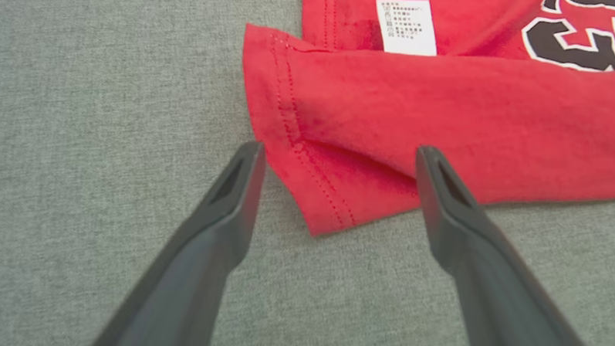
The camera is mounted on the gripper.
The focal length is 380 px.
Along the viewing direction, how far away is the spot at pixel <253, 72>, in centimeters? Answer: Close to 14.9 cm.
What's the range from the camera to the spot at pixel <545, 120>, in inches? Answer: It's 6.2 in away.
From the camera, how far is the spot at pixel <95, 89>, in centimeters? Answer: Its depth is about 17.3 cm.
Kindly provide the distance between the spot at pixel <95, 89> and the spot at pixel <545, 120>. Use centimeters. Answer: Somewhere around 20.2 cm.
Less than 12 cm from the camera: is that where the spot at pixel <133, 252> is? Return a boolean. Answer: false
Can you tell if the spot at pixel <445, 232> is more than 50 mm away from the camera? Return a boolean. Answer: true
